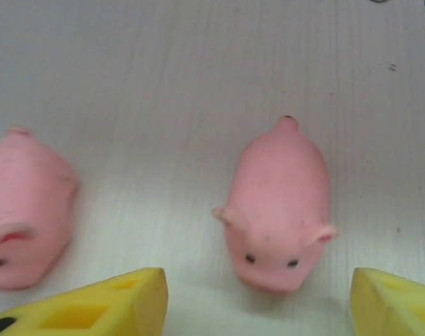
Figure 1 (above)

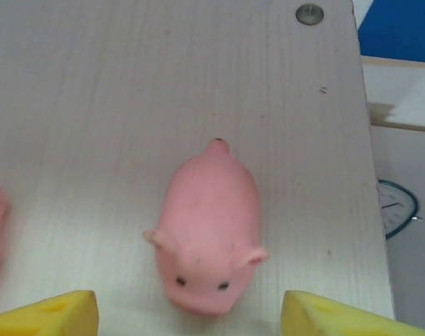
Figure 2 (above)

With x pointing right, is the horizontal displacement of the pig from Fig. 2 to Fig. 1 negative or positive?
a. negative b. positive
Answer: b
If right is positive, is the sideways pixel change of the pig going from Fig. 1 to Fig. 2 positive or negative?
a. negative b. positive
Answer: a
